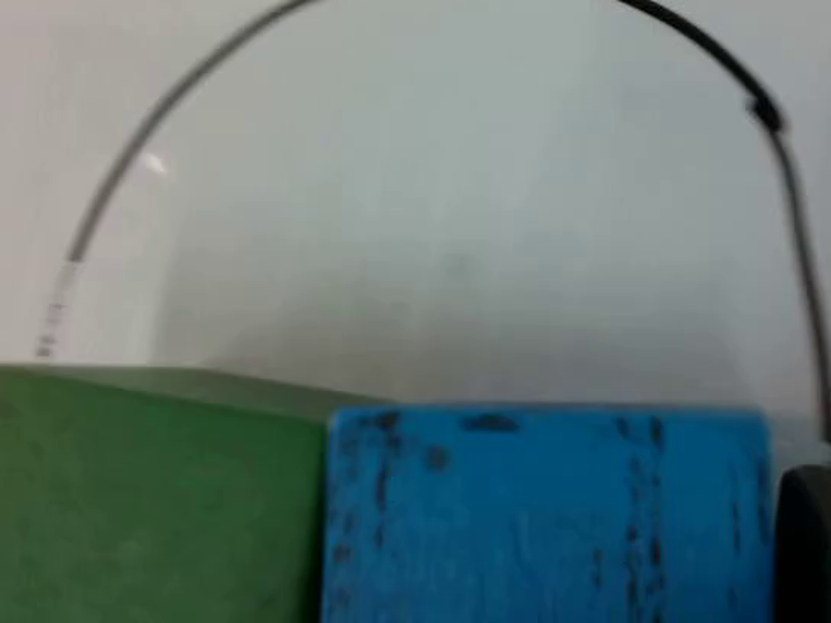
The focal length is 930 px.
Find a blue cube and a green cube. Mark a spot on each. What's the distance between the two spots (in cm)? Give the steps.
Blue cube: at (543, 516), depth ≈ 10.5 cm
Green cube: at (155, 503), depth ≈ 11.7 cm
Gap across the image ≈ 4.8 cm
Depth gap = 11.7 - 10.5 = 1.2 cm
Total distance = √(gap across the image² + depth gap²) = √(4.8² + 1.2²) = 4.9 cm
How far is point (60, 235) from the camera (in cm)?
18.8
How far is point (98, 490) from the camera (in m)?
0.119
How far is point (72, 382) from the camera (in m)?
0.124
